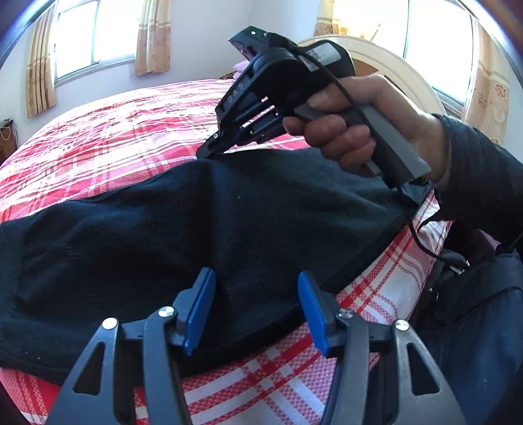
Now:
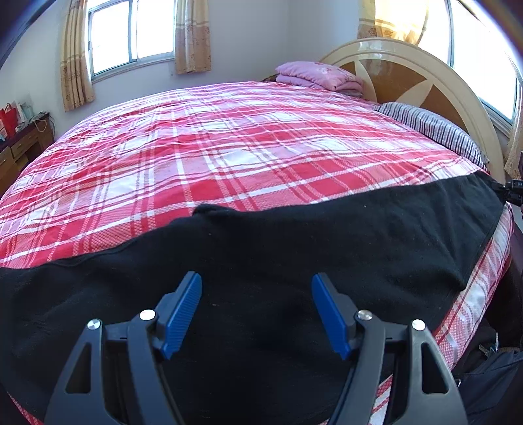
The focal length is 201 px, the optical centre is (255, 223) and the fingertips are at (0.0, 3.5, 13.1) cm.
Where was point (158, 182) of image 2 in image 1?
[159, 146]
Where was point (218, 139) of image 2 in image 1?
[199, 119]
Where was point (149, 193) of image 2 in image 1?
[154, 153]
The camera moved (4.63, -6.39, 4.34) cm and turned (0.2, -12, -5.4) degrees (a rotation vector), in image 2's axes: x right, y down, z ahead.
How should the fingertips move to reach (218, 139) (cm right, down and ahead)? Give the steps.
Same point in image 1: (199, 119)
Lens distortion: too large to triangulate
Depth by eye ≈ 30.6 cm
Right of the camera ≈ -6.0 cm
Down from the camera ≈ -13.8 cm
From the fingertips = (right, down, depth) - fingertips = (-6.0, -13.8, 30.6) - (0.0, 3.5, 13.1) = (-6.0, -17.3, 17.5) cm
Would the fingertips close on that exact spot? no
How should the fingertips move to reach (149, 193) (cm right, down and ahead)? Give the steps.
Same point in image 1: (154, 153)
Lens distortion: noticeable, but triangulation still works here
Corrected for the turn = (154, 153) rotated by (-0.2, 12, 5.4) degrees = (209, 152)
Disparity in x = 209 - 149 = 60 px
Pixels from centre = 209 - 255 = -46 px
Depth = (focal length · move right - pixels from centre · move ahead) / disparity = (201 · 4.63 - (-46) · 4.34) / 60 = (930.63 - (-199.64)) / 60 = 1130.27 / 60 = 18.8 cm
Right of the camera ≈ -11.1 cm
Down from the camera ≈ -3.1 cm
From the fingertips = (right, down, depth) - fingertips = (-11.1, -3.1, 18.8) - (0.0, 3.5, 13.1) = (-11.1, -6.6, 5.7) cm
Would the fingertips close on that exact spot? no
